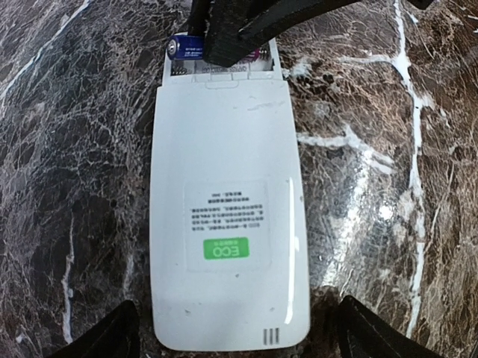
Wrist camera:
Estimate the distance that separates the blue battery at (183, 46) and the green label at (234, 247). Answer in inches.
2.9 in
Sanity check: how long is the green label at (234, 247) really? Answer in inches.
0.6 in
